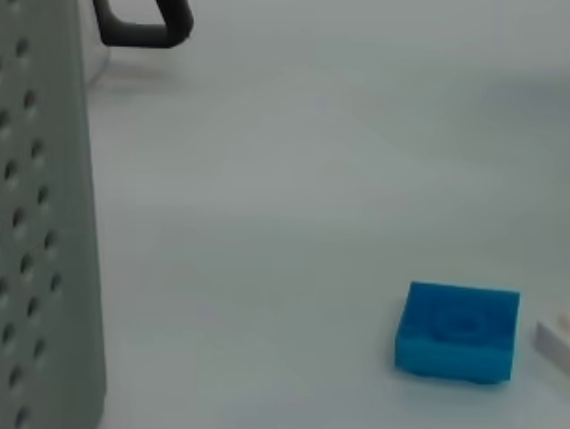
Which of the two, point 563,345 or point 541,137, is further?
point 541,137

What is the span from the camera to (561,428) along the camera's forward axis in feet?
0.94

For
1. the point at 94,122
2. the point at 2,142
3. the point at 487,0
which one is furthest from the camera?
the point at 487,0

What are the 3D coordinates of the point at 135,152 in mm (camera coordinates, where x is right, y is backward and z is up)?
(-58, -441, 24)

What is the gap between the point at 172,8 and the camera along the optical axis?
47.6 cm

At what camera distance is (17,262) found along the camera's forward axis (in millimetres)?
223

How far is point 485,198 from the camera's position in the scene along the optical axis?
40.0 cm

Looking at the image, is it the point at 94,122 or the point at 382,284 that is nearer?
the point at 382,284

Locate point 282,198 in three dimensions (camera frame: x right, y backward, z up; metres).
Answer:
(-0.001, -0.403, 0.006)

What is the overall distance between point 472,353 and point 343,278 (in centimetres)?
6.6

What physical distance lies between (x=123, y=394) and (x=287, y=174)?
0.14 meters

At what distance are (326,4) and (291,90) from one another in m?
0.12

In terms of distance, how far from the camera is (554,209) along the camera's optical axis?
1.286 feet

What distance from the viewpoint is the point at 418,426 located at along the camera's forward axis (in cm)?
28.8

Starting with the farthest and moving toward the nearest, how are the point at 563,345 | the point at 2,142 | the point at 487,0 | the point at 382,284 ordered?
the point at 487,0 → the point at 382,284 → the point at 563,345 → the point at 2,142

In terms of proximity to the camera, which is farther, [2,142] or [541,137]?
[541,137]

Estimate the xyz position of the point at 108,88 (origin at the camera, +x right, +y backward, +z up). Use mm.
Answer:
(-77, -499, 55)

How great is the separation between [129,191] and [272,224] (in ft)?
0.19

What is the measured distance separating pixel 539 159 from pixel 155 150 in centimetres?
14.7

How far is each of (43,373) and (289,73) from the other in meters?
0.29

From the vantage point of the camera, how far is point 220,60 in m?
0.53

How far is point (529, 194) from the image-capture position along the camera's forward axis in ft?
1.32

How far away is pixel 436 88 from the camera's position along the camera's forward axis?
49.2cm
